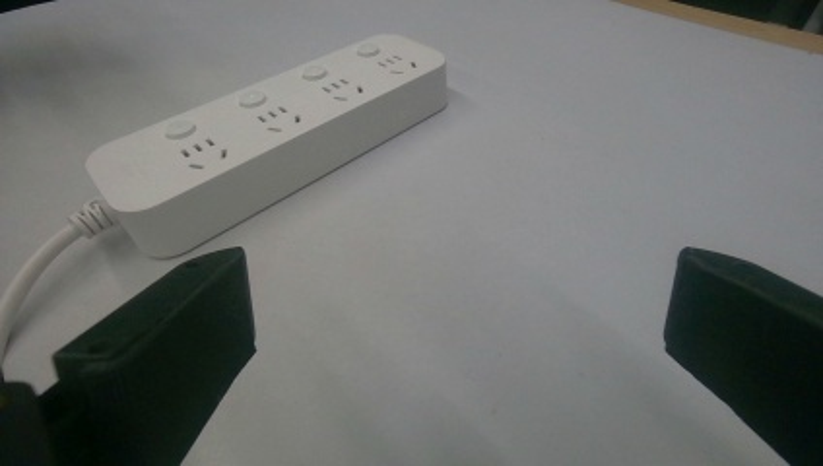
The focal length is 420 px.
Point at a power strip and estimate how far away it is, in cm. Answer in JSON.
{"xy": [195, 171], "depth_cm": 19.6}
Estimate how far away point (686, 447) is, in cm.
13.7
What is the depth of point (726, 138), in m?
0.255
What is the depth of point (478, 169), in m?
0.240
